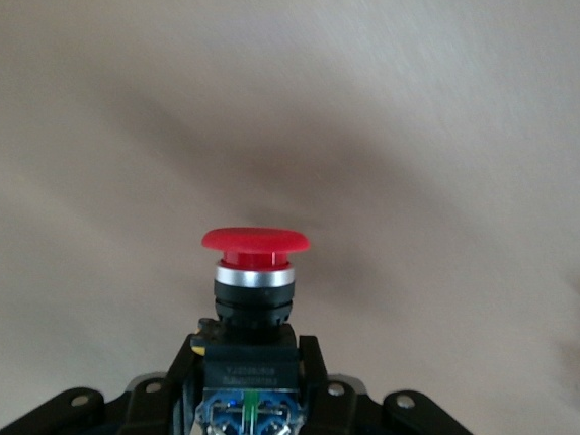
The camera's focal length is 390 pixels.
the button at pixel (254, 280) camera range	136 millimetres.
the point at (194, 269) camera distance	221 millimetres.
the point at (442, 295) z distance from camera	208 millimetres.
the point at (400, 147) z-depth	187 millimetres.
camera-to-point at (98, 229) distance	221 millimetres.
